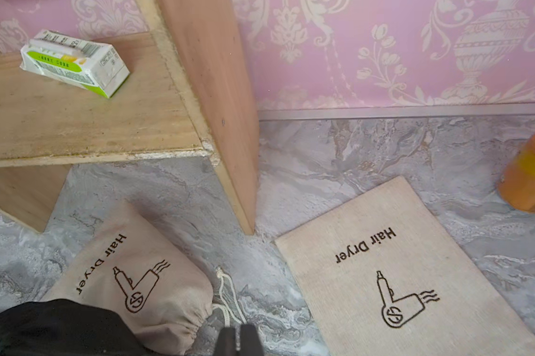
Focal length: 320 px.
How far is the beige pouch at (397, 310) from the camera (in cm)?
39.3
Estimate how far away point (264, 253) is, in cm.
46.9
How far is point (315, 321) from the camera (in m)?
0.403
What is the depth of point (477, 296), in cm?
38.1
